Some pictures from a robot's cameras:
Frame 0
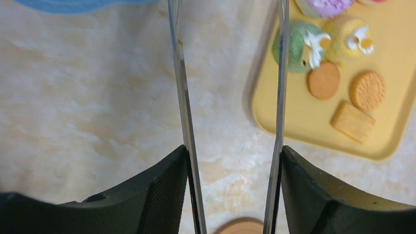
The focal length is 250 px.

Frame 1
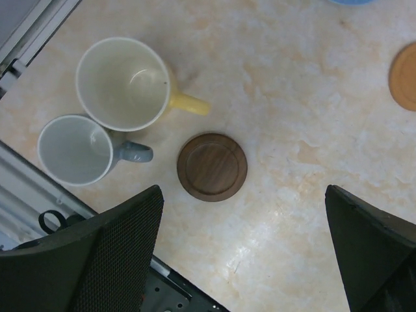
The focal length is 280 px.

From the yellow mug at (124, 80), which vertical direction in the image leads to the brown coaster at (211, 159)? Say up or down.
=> down
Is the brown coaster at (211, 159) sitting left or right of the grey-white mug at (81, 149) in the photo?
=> right
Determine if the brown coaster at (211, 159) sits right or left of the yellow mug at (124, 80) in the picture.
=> right
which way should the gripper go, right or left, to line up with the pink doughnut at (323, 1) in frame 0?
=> right
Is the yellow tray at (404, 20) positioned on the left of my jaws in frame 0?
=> nope
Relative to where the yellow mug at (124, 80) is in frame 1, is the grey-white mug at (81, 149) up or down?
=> down
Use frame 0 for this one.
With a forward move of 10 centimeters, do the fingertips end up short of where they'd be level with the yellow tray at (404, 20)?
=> yep
